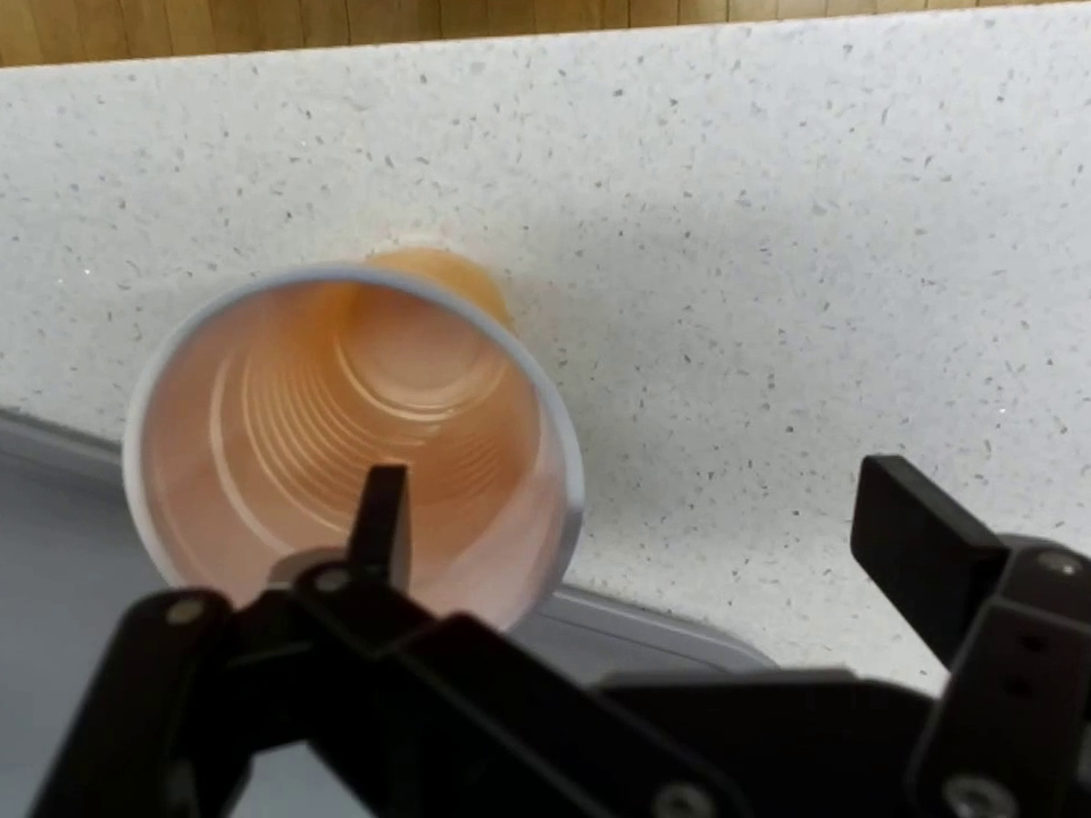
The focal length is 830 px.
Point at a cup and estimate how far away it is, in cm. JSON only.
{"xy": [350, 367], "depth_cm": 27.8}
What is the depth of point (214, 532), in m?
0.189
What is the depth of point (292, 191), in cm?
26.4
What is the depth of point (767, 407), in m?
0.277
